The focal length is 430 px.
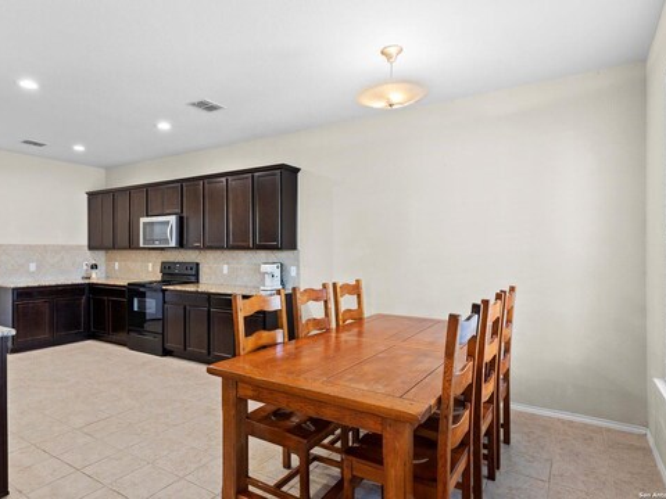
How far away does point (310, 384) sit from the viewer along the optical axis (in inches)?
66.4

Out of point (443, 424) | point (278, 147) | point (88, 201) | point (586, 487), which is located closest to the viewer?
point (443, 424)

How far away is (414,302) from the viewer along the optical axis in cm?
406

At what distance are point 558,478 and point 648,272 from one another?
1.54 m

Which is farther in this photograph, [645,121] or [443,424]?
[645,121]

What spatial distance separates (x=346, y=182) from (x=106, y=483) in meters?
3.27

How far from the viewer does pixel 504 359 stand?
2.76 m

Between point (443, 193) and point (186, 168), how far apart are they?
11.5 ft

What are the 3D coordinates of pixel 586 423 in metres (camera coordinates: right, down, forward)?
(1.86, 1.29, 3.37)

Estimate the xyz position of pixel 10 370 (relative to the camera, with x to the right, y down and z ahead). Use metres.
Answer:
(-3.40, 1.28, 4.24)

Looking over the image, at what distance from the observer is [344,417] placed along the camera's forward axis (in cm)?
162

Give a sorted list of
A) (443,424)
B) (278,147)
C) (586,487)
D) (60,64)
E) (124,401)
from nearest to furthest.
(443,424)
(586,487)
(60,64)
(124,401)
(278,147)

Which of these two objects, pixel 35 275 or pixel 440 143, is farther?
pixel 35 275

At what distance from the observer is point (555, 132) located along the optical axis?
3503mm

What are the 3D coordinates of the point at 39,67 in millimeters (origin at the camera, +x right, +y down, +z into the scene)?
(-2138, -1330, 2953)

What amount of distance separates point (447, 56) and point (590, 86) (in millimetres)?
1179

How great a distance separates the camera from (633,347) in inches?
128

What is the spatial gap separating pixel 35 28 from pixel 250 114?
1.97 metres

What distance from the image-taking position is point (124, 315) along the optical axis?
5.43 meters

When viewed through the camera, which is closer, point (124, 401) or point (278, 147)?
point (124, 401)

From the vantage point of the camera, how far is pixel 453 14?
253 cm

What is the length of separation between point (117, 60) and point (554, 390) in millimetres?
4084

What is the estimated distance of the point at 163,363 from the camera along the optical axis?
4.72 m
